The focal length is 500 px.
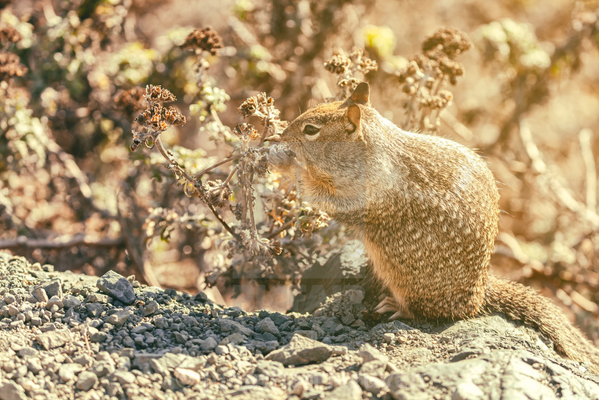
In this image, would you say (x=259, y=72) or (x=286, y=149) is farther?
(x=259, y=72)

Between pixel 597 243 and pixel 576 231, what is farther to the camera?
pixel 576 231

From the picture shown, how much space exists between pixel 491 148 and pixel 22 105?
655 centimetres

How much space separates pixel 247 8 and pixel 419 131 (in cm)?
344

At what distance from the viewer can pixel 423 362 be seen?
312cm

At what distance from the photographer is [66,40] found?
20.1ft

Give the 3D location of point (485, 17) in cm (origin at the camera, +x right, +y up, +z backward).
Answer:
(442, 433, -1189)

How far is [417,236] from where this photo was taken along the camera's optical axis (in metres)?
3.83

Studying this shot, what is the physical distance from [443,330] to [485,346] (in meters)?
0.57

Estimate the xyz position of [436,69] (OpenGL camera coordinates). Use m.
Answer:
(1.34, 1.27, -4.89)

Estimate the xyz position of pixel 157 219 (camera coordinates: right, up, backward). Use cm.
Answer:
(-134, -19, -473)

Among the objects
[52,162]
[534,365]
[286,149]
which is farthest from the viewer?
[52,162]

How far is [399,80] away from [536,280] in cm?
351

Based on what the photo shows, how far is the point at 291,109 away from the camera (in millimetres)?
7574

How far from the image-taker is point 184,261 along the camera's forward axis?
7793mm

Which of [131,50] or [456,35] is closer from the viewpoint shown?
[456,35]

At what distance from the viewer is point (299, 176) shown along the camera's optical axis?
410 centimetres

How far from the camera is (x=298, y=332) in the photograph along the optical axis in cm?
354

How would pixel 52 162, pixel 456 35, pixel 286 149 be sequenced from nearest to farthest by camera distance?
pixel 286 149 < pixel 456 35 < pixel 52 162

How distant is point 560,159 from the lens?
9.94m

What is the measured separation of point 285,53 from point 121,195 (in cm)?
321

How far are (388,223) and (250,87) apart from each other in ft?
13.6

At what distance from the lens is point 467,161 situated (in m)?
4.13
